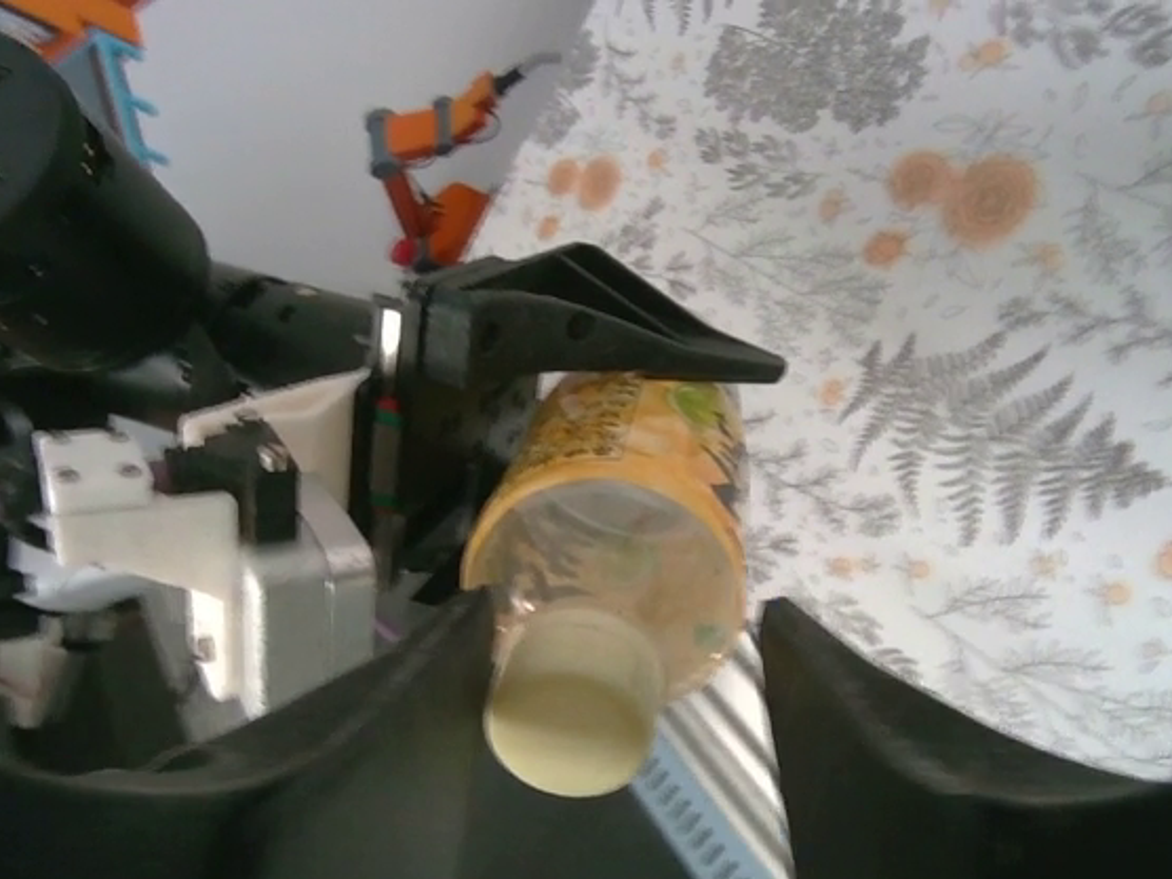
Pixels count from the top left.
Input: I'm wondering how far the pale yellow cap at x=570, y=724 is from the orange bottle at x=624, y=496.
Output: ~4.7 cm
